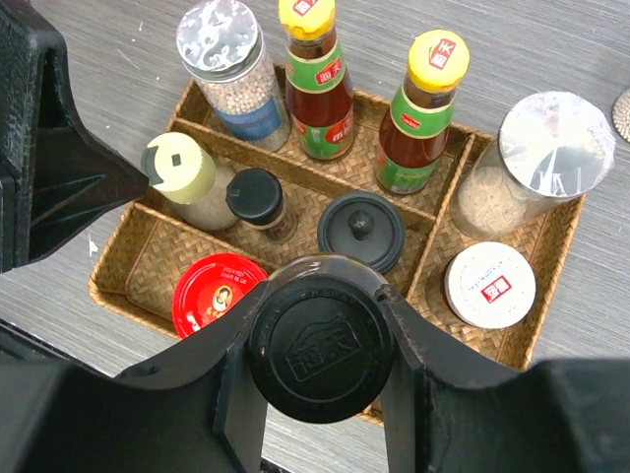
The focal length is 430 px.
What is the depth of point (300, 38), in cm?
24.9
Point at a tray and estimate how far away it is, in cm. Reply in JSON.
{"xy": [155, 245], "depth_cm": 41.6}
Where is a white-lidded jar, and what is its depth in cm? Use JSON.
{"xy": [488, 276], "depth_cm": 30.0}
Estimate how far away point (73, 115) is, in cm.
15.1
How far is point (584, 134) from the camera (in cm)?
25.3
